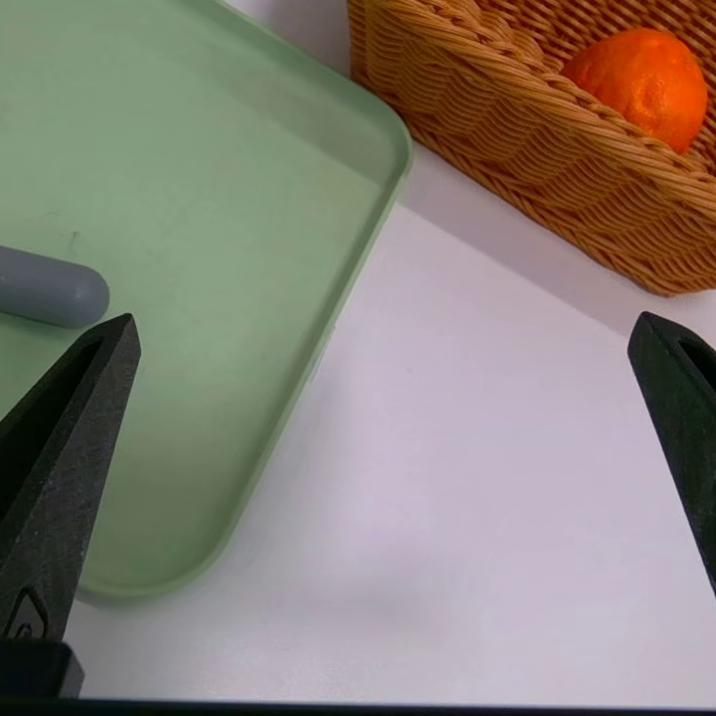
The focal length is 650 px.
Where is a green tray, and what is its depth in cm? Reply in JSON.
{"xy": [115, 135], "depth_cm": 28.5}
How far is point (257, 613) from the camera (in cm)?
22.6
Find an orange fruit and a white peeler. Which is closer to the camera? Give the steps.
Orange fruit: pixel (636, 68), depth: about 30.1 cm
White peeler: pixel (36, 286), depth: about 22.4 cm
Comparison: 22.4 < 30.1
Closer to the camera: white peeler
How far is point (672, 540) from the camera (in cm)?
29.9
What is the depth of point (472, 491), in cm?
27.5
